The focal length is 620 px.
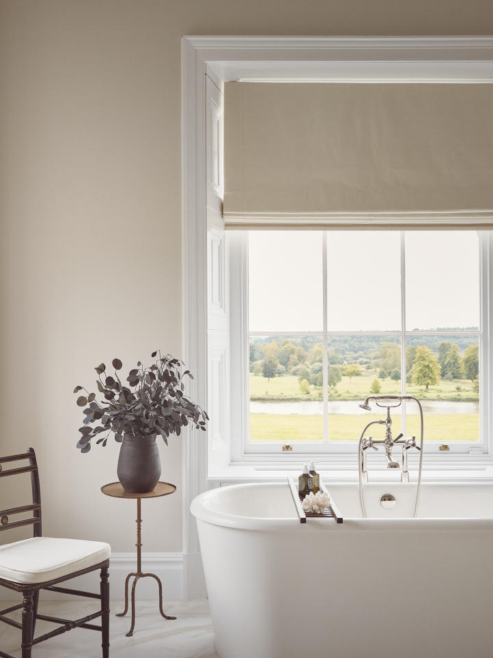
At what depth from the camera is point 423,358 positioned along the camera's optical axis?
10.9 feet

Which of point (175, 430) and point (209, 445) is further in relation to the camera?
point (209, 445)

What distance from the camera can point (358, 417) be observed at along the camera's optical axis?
331 centimetres

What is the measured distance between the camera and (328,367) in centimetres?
331

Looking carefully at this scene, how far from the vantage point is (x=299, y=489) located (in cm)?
250

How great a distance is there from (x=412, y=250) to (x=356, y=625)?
1947mm

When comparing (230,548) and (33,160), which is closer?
(230,548)

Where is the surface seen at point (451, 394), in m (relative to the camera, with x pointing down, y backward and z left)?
(0.35, -3.34, -1.10)

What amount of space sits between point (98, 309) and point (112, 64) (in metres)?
1.15

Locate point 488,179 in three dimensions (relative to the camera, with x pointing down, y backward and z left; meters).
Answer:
(-0.74, -3.12, -1.20)

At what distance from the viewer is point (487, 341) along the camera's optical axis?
130 inches

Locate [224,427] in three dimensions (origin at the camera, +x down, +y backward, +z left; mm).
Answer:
(510, -3201, 115)

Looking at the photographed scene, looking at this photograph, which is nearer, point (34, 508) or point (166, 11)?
point (34, 508)

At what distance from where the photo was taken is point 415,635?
217 centimetres

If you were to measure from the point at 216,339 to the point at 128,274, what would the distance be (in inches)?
20.9

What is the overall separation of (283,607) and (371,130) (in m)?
2.23

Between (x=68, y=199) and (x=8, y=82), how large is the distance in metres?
0.61

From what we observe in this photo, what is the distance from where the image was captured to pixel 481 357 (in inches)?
131

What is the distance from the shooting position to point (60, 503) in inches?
114

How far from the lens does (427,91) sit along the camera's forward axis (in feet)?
10.3

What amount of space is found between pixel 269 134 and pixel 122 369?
1.36 meters
